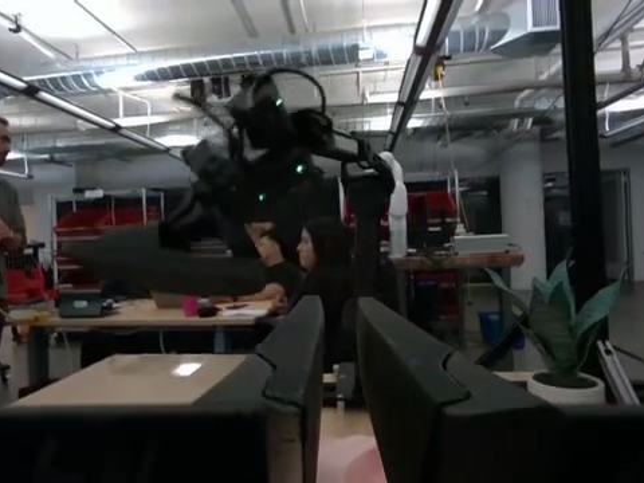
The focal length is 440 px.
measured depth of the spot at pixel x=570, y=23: 0.70 metres
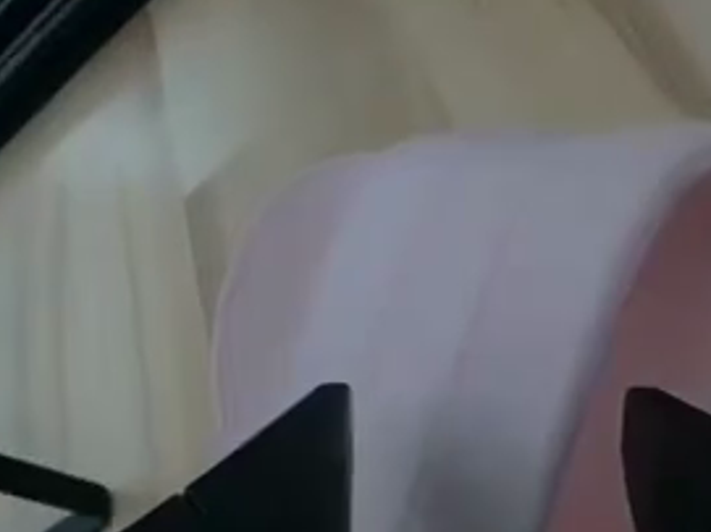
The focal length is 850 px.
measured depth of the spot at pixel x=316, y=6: 0.30 metres
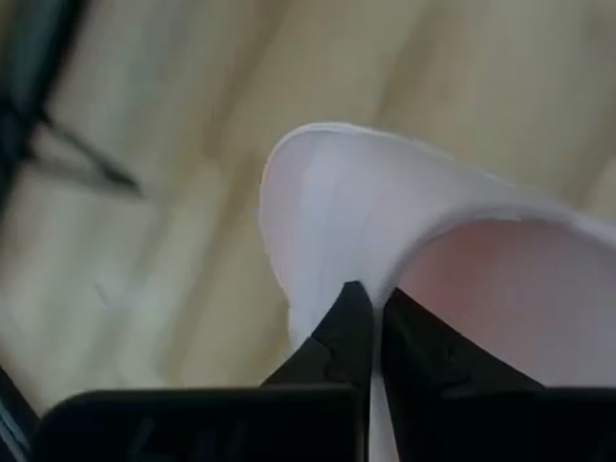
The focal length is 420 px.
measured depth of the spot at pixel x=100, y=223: 0.41 metres
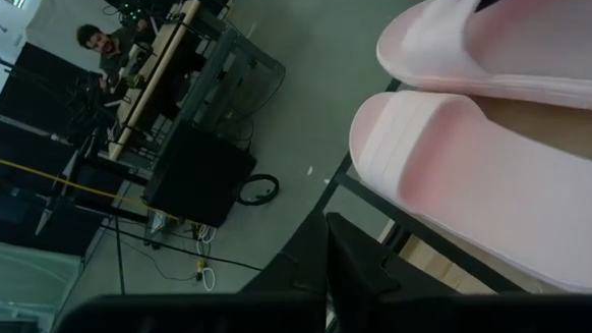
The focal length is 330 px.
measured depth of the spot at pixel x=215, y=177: 2.28 metres
